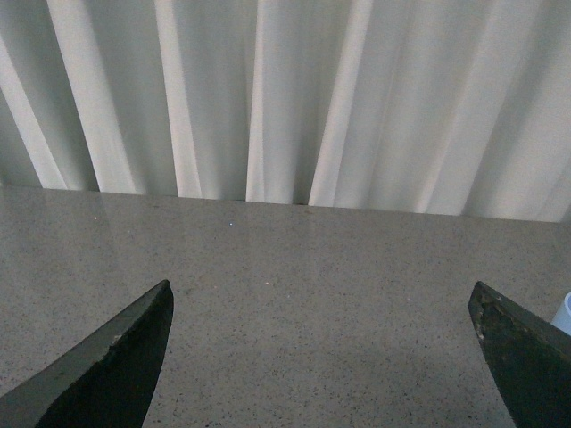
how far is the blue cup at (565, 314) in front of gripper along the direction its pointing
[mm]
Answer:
about 166mm
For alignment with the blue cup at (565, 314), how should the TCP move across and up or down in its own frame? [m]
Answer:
right 0.256m, down 0.175m
